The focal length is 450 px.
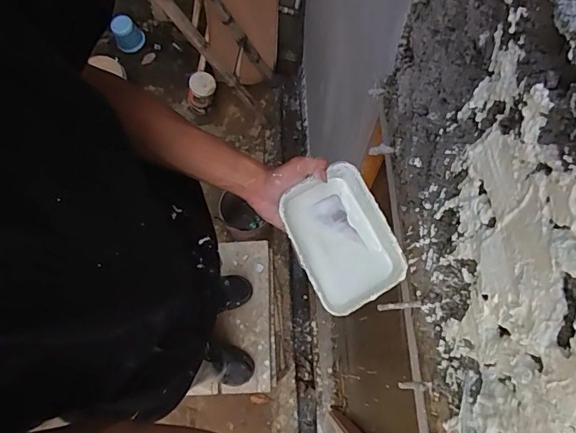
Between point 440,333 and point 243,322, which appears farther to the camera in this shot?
point 243,322

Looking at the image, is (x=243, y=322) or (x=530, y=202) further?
(x=243, y=322)

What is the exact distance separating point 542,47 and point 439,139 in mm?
232

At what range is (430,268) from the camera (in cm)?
65.4

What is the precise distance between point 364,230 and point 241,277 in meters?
1.010

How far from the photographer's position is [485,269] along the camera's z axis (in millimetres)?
489

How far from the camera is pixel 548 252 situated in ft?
1.238

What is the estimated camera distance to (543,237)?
38.6 centimetres

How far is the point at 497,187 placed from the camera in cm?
46.9

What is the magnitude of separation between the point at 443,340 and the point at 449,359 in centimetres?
2.7

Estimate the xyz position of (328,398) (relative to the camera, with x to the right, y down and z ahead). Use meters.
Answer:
(0.251, 1.114, 2.749)

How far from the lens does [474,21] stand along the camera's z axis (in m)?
0.494

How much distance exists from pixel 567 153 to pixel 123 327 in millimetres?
380

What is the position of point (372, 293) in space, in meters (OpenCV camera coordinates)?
(0.109, 0.098, 0.574)

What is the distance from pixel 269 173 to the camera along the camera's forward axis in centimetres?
57.3

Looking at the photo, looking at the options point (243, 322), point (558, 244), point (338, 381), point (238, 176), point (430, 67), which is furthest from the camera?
point (338, 381)

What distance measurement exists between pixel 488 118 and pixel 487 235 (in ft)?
0.418

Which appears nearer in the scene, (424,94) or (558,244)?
(558,244)

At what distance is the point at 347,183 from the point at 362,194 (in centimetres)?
2.8

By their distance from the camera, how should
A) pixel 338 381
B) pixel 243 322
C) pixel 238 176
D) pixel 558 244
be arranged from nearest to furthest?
pixel 558 244 < pixel 238 176 < pixel 243 322 < pixel 338 381

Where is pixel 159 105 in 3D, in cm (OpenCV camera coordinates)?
(-15.3, -13.1, 53.1)

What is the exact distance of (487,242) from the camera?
489 millimetres

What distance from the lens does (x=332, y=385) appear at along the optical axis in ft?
8.983
